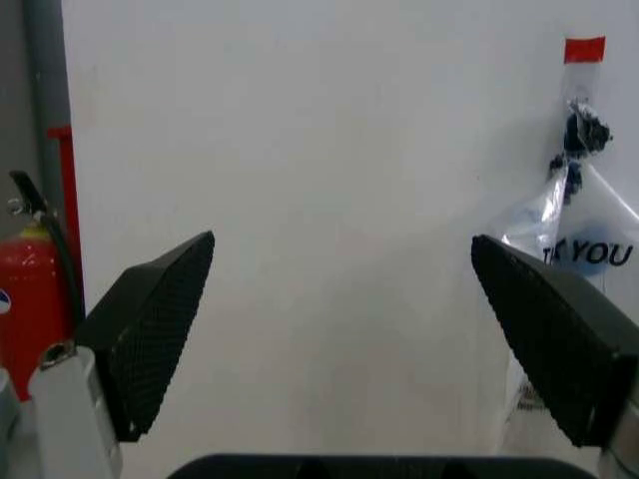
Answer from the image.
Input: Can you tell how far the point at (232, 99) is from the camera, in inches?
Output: About 20 inches
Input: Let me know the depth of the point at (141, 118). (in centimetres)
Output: About 52 centimetres
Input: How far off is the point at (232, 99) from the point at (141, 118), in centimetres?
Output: About 15 centimetres
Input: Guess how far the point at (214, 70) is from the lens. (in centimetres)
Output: About 50 centimetres
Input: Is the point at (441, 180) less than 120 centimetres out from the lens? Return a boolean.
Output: True
